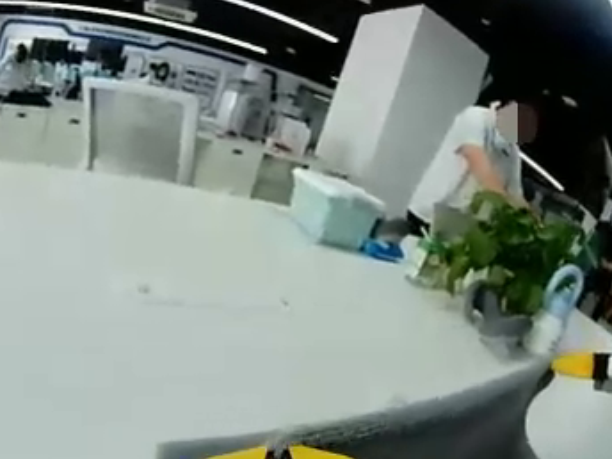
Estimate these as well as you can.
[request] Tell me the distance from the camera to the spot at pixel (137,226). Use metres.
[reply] About 0.63 meters.
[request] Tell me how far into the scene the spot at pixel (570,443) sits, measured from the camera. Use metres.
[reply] About 0.38 meters.
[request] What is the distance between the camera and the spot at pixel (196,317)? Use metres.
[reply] About 0.42 meters.
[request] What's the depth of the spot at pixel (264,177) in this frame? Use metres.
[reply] About 2.83 meters.
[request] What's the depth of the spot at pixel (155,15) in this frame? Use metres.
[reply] About 5.08 meters.
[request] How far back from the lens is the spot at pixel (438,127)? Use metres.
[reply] About 3.51 meters.
